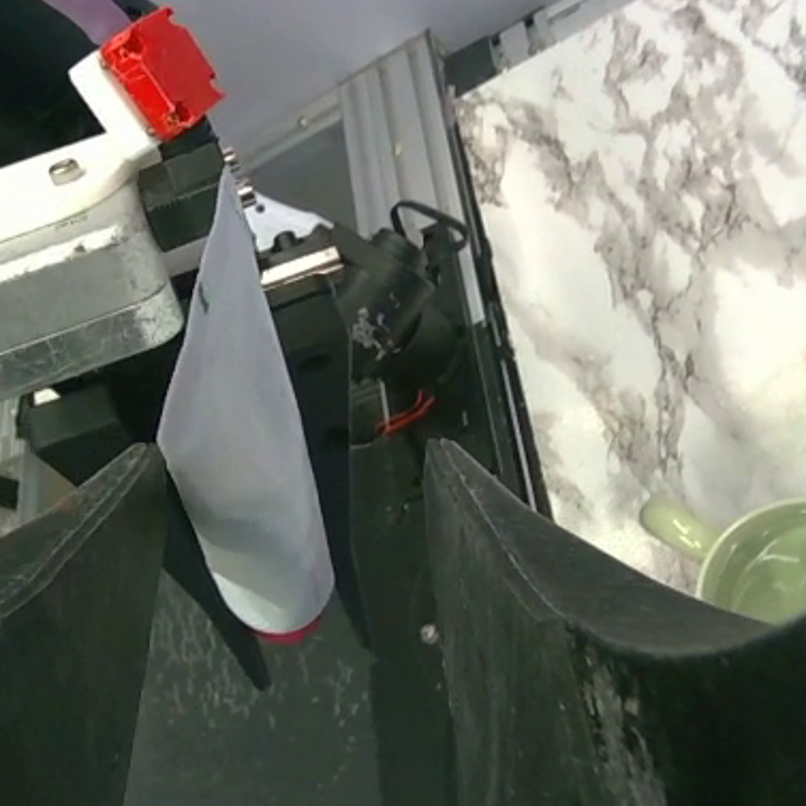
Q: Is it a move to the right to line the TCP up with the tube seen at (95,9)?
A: no
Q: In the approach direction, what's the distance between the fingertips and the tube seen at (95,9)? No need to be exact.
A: roughly 5 cm
